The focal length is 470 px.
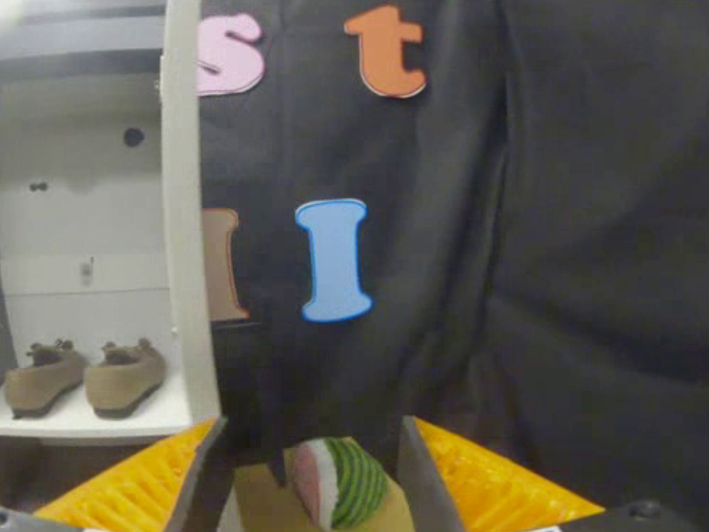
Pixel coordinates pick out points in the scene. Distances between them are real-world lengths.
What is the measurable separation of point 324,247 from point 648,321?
0.719 m

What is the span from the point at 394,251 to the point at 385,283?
0.284 ft

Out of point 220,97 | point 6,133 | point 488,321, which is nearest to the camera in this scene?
point 6,133

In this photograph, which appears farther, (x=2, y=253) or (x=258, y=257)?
(x=258, y=257)

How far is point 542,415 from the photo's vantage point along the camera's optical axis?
98.2 cm

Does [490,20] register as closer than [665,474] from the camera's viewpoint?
No

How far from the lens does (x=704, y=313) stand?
0.666m

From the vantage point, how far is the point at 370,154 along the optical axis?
1036mm

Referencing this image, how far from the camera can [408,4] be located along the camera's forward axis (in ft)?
3.229

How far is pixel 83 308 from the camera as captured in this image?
0.721m

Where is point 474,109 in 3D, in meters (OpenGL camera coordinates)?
(0.290, 0.423, -1.029)

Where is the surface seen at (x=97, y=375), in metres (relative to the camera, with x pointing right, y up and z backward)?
(-0.358, -0.184, -0.573)

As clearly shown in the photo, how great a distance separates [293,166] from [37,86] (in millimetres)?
585

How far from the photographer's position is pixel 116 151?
72.3 centimetres

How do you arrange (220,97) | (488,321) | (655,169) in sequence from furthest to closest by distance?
(488,321) > (220,97) > (655,169)

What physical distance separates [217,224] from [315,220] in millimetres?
222

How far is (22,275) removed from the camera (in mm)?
673

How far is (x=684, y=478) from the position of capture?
65.5 cm

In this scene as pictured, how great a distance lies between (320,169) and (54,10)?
0.691 metres

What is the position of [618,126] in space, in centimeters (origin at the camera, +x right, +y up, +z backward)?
(54.0, 31.3, -80.0)

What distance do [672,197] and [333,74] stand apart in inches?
31.02

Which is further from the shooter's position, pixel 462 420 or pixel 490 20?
pixel 462 420

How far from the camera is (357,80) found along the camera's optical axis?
39.37 inches
